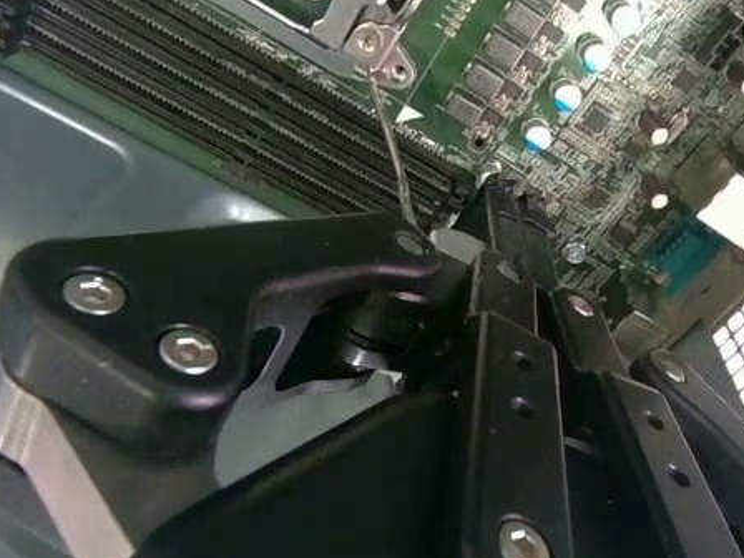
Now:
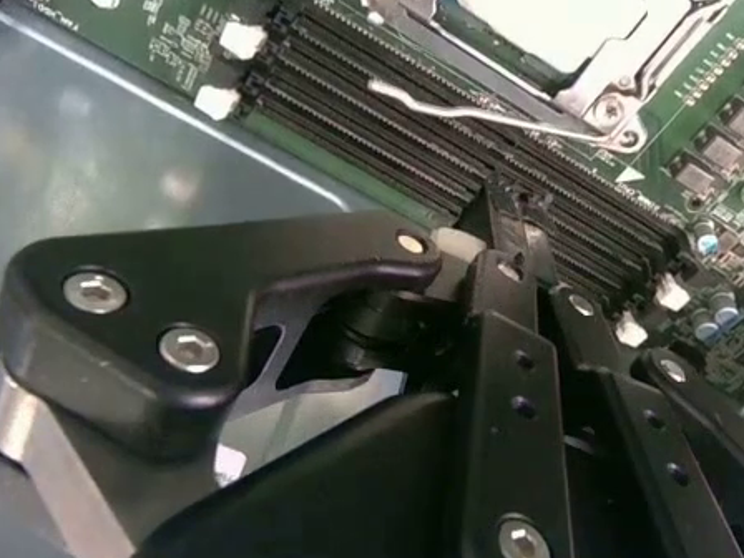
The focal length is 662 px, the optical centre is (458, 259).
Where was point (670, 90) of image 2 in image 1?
[429, 22]
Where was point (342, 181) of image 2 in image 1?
[122, 128]
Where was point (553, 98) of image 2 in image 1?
[310, 30]
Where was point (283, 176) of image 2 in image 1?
[57, 122]
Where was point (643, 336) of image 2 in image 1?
hidden
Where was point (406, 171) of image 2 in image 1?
[185, 116]
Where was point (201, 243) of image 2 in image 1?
on the gripper
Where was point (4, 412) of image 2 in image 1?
on the gripper
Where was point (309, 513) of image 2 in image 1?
on the gripper
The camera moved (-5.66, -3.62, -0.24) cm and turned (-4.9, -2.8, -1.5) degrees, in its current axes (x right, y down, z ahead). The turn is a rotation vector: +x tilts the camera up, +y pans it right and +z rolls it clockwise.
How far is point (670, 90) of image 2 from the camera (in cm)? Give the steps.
Match in image 1: (429, 22)
Lens distortion: small
With the camera's turn undone = (429, 22) rotated by (4.9, 2.8, 1.5) degrees = (468, -44)
Parallax in x = 468 − 670 = -202 px
Pixels from centre = 468 − 458 = 10 px
Depth = (focal length × move right − pixels from centre × move ahead) ÷ parallax = (662 × (-5.66) − 10 × (-0.24)) ÷ (-202) = (-3746.92 − (-2.4)) ÷ (-202) = -3744.52 ÷ (-202) = 18.5 cm
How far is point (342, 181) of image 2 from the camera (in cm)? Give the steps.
Match in image 1: (122, 128)
Lens distortion: small
With the camera's turn undone = (122, 128) rotated by (4.9, 2.8, 1.5) degrees = (159, 63)
Parallax in x = 159 − 342 = -183 px
Pixels from centre = 159 − 458 = -299 px
Depth = (focal length × move right − pixels from centre × move ahead) ÷ parallax = (662 × (-5.66) − (-299) × (-0.24)) ÷ (-183) = (-3746.92 − 71.76) ÷ (-183) = -3818.68 ÷ (-183) = 20.9 cm
